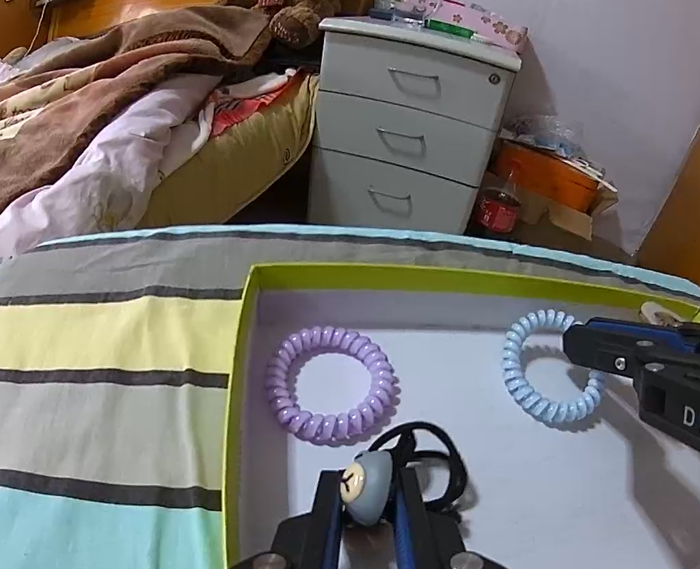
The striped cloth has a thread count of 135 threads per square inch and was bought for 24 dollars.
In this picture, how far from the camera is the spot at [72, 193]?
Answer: ~15.1 inches.
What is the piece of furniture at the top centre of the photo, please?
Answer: It is a pale grey cabinet with three drawers.
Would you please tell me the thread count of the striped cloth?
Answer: The striped cloth has a thread count of 135 threads per square inch.
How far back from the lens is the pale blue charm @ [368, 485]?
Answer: ~4.0 inches.
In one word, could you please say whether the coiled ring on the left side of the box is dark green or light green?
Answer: Purple
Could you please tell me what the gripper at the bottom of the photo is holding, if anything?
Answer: It is holding a black hair tie by its grey charm, which has a cream-coloured decoration.
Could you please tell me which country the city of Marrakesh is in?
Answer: Morocco
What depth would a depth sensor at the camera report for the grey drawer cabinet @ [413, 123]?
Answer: ~33.2 inches.
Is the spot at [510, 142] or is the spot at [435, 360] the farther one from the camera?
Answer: The spot at [510, 142].
